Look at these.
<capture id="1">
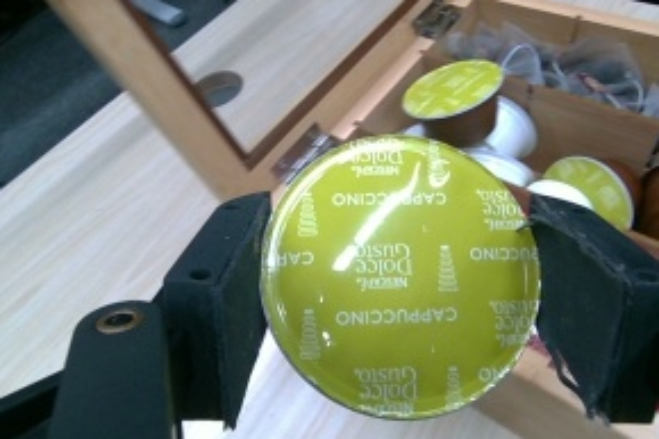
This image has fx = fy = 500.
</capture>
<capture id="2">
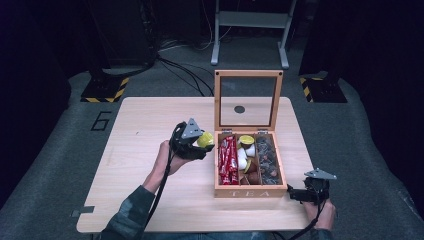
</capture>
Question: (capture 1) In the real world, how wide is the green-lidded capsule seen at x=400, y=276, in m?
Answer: It's about 0.05 m across.

